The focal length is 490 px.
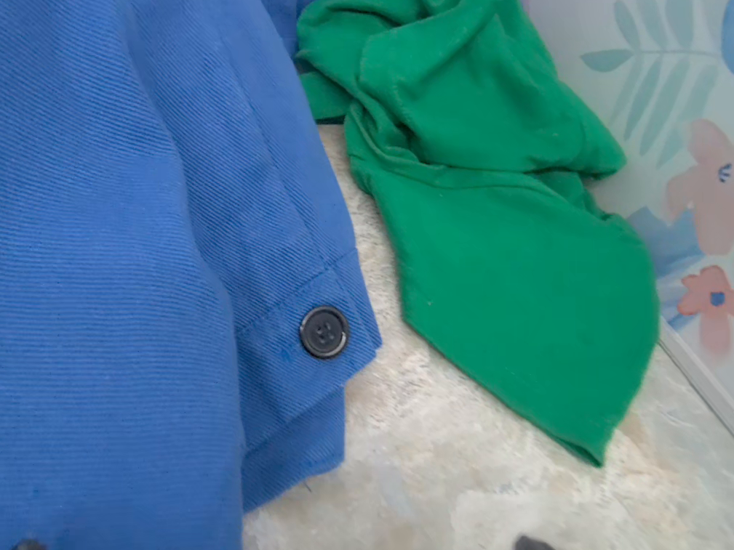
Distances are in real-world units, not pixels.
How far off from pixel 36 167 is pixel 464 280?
0.601 ft

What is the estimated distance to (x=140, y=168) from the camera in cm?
14.0

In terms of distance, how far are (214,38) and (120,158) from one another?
0.063 metres

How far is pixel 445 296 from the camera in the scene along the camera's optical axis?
23.6 centimetres

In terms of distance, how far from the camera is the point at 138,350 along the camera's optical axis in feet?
0.385

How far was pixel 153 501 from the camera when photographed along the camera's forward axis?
4.07 inches

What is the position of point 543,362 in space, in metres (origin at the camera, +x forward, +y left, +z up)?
(0.226, -0.074, -0.036)

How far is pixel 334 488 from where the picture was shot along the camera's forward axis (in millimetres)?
178

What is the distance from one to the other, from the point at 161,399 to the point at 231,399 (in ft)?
0.063

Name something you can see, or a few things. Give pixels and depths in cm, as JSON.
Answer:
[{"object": "dark button", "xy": [325, 331], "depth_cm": 19.1}, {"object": "green cloth", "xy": [491, 195], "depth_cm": 29.0}]

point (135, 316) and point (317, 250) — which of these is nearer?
point (135, 316)

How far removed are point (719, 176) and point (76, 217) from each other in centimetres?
33.4

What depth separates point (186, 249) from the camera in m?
0.137

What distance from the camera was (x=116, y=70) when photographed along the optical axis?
14.0 cm

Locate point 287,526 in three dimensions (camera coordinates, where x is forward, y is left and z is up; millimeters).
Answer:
(166, 28, -82)

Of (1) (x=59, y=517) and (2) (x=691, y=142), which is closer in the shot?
(1) (x=59, y=517)

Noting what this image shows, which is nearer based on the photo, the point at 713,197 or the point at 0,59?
the point at 0,59

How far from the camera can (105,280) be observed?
4.71 inches
